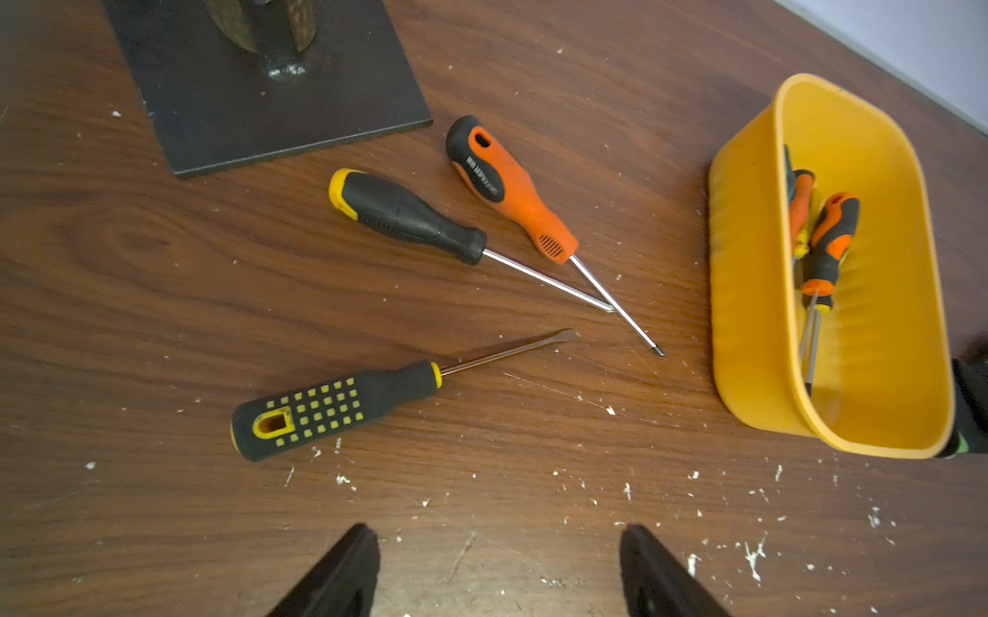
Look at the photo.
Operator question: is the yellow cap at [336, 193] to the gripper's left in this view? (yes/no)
yes
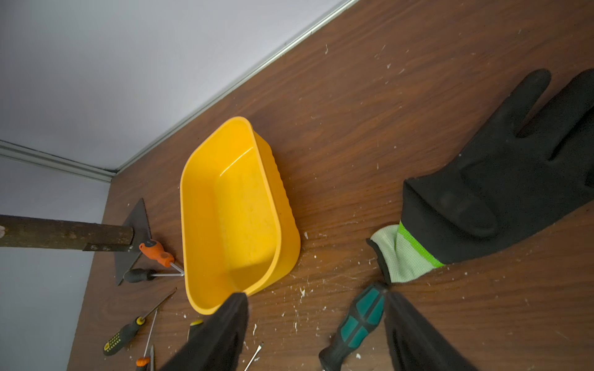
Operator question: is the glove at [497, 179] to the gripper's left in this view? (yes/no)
no
